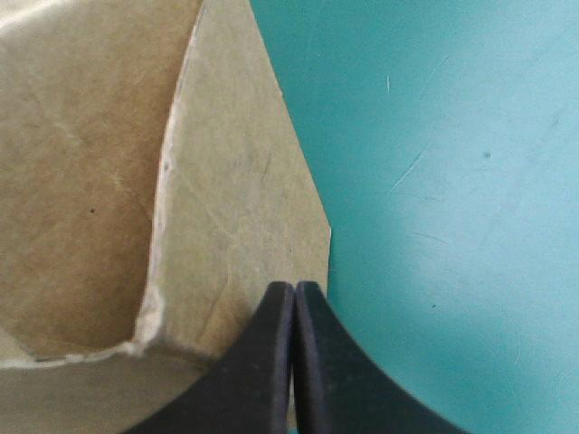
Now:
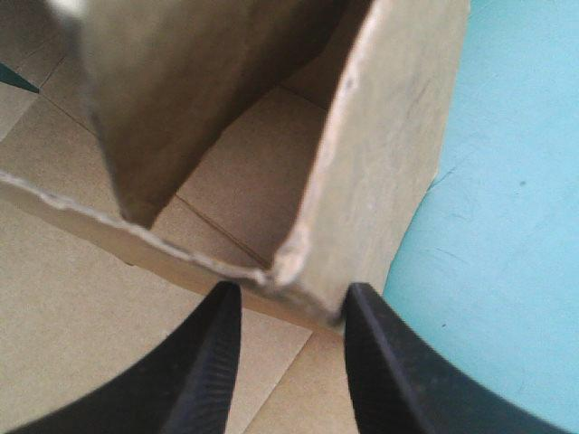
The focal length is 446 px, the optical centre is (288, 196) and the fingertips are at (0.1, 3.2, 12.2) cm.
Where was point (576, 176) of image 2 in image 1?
[540, 137]
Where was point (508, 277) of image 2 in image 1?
[488, 248]
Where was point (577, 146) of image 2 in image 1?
[536, 108]
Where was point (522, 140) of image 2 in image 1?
[481, 113]
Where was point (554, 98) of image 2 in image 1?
[503, 69]
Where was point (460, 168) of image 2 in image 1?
[426, 152]
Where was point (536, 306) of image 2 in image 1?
[522, 270]
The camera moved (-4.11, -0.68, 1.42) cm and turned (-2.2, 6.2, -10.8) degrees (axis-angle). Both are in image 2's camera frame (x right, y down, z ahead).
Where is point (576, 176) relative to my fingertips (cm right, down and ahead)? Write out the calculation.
In image 1: (540, 137)
Lens distortion: small
With the camera's turn undone = (540, 137) rotated by (2.2, -6.2, 10.8) degrees = (488, 165)
Disparity in x = 488 - 576 = -88 px
Pixels from centre = 488 - 288 = 200 px
Depth = (focal length * move right - pixels from centre * move ahead) / disparity = (446 * (-4.11) - 200 * 1.42) / (-88) = (-1833.06 - 284) / (-88) = -2117.06 / (-88) = 24.1 cm
Right of the camera ~ 15.4 cm
Down from the camera ~ -1.0 cm
Offset = (right, down, depth) - fingertips = (15.4, -1.0, 24.1) - (0.1, 3.2, 12.2) = (15.3, -4.2, 11.9) cm
Between the fingers? no
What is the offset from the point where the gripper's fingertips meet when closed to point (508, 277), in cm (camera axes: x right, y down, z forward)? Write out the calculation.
In image 1: (488, 248)
Lens distortion: small
With the camera's turn undone = (488, 248) rotated by (2.2, -6.2, 10.8) degrees = (421, 260)
Disparity in x = 421 - 508 = -87 px
Pixels from centre = 421 - 288 = 133 px
Depth = (focal length * move right - pixels from centre * move ahead) / disparity = (446 * (-4.11) - 133 * 1.42) / (-87) = (-1833.06 - 188.86) / (-87) = -2021.92 / (-87) = 23.2 cm
Right of the camera = (x - centre x) * depth / focal length = (508 - 288) * 23.2 / 446 = 11.4 cm
Down from the camera = (y - centre y) * depth / focal length = (277 - 196) * 23.2 / 446 = 4.2 cm
Offset = (right, down, depth) - fingertips = (11.4, 4.2, 23.2) - (0.1, 3.2, 12.2) = (11.3, 1.0, 11.0) cm
Between the fingers? no
